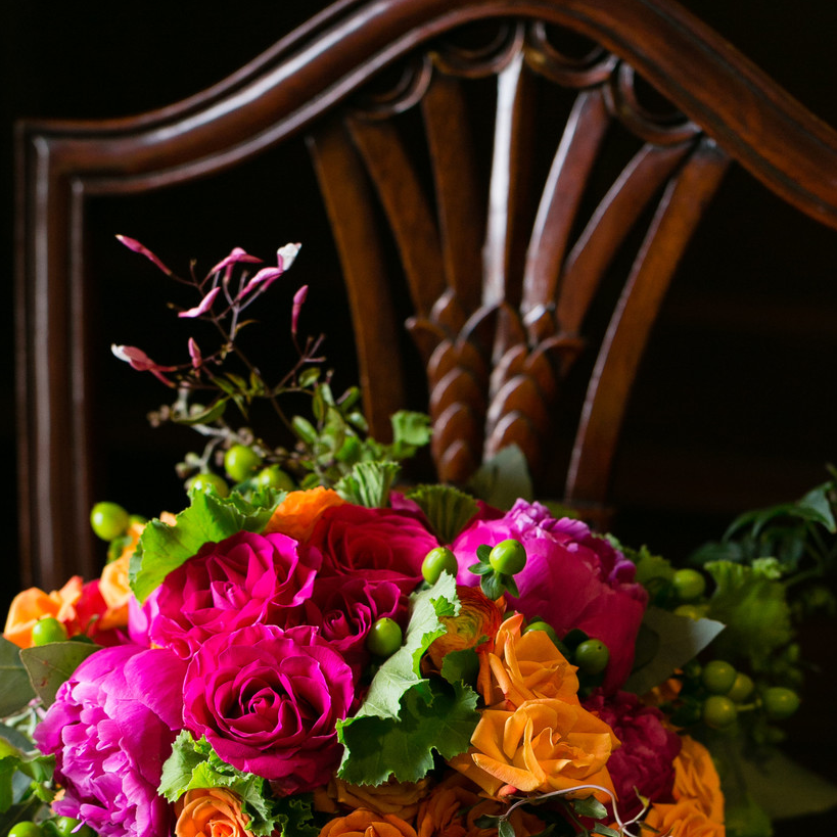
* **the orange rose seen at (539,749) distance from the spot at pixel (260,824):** 0.09m
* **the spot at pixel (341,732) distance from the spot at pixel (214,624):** 0.06m
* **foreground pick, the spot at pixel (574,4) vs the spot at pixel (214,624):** The spot at pixel (214,624)
